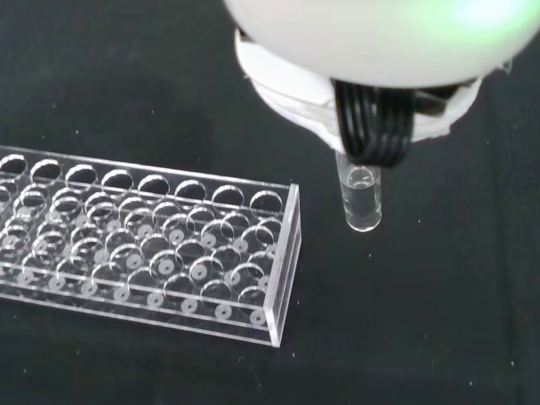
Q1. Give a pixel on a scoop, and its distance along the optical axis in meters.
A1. No scoop in view, so I can't say.

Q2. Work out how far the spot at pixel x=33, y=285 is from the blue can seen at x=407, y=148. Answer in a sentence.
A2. I can't answer that: there isn't a blue can in the photo.

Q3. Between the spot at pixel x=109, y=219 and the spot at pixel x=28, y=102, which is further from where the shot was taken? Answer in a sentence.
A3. Seen from the camera, of the spot at pixel x=28, y=102 and the spot at pixel x=109, y=219 the further one is the spot at pixel x=28, y=102.

